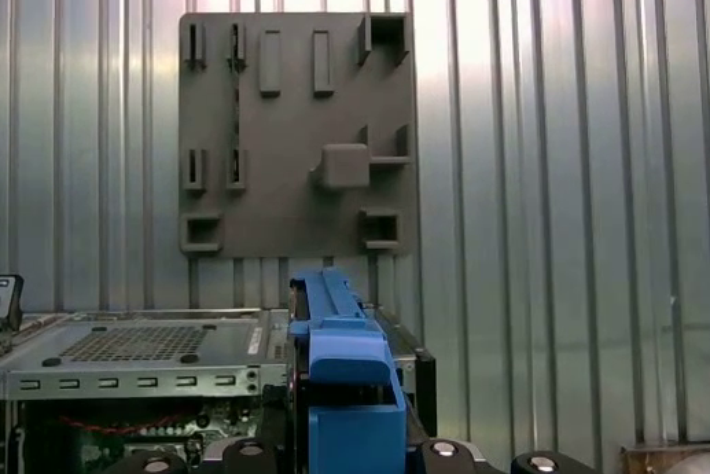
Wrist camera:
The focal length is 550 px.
the depth move for the disk to reach the fixture plate located at <293, 131>, relative to the camera, is farther
In image terms, the vertical direction the disk must move to reach the fixture plate located at <293, 131> is up.
